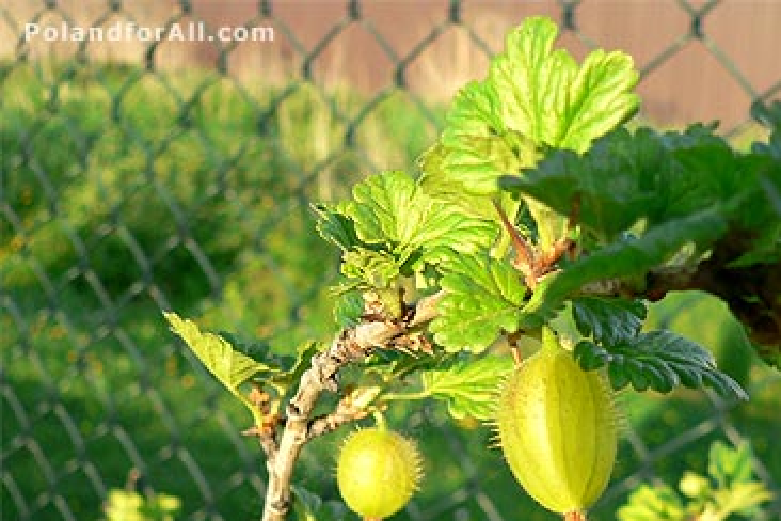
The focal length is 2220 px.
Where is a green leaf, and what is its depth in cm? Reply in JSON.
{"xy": [643, 180], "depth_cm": 22.1}
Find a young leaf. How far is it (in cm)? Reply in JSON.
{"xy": [534, 107], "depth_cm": 23.7}
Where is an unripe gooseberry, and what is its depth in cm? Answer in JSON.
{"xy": [560, 440], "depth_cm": 24.3}
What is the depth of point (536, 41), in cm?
24.2
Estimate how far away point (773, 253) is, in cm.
21.7
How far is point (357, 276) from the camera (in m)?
0.260
